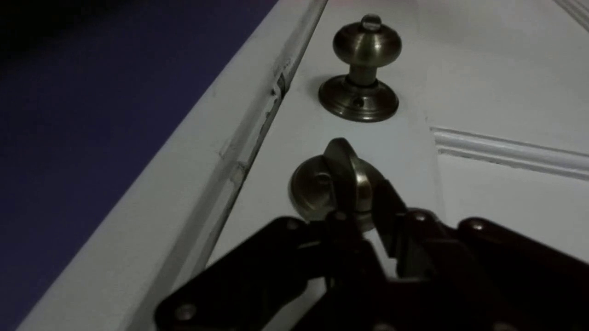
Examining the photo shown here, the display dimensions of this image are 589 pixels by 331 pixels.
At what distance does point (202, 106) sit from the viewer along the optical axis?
0.238 metres

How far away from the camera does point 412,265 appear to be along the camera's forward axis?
11.9 cm

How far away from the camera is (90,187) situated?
0.217 metres

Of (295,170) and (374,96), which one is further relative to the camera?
(374,96)

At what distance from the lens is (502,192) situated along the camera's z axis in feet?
0.830

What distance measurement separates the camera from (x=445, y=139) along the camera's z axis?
0.893 ft

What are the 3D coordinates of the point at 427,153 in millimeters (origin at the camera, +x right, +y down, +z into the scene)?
(96, -10, 248)

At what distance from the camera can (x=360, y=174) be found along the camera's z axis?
0.182 metres

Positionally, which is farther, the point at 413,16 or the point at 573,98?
the point at 413,16

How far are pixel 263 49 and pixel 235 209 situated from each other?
176 mm

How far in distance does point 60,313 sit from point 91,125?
0.567 feet

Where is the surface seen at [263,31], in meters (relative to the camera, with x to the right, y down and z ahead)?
(-0.034, -0.137, 0.341)

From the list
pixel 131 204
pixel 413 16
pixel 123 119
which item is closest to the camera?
pixel 131 204

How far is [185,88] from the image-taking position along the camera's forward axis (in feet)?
0.992

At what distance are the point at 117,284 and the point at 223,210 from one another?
0.227 ft

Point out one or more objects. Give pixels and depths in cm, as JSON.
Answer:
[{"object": "round door knob", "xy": [367, 45], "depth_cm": 24.4}]

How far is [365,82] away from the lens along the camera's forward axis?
27.2cm

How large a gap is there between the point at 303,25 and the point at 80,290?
0.335 meters
